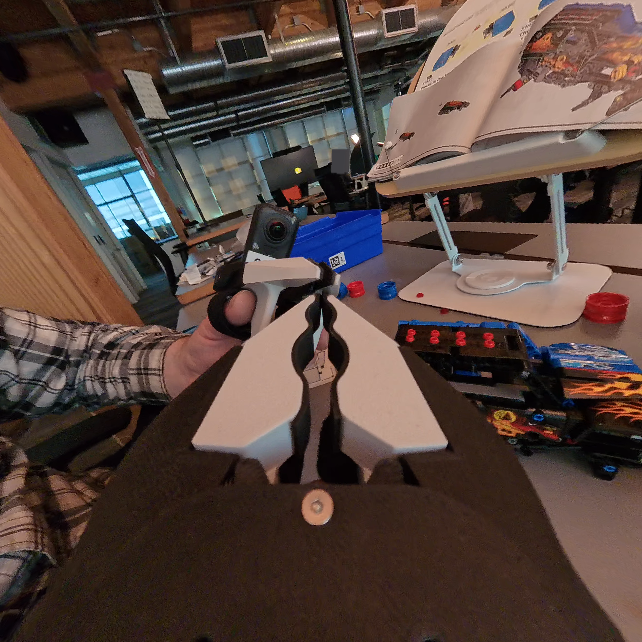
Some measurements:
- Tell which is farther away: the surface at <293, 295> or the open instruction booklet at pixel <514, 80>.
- The open instruction booklet at pixel <514, 80>, it's more distant.
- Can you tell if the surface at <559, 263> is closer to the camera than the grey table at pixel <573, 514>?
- No.
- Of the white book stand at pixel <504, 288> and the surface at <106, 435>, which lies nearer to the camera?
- That would be the white book stand at pixel <504, 288>.
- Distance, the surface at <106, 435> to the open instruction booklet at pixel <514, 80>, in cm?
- It's about 78.6 cm.
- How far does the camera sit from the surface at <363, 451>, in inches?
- 2.8 in.
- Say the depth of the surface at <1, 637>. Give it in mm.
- Approximately 183 mm.
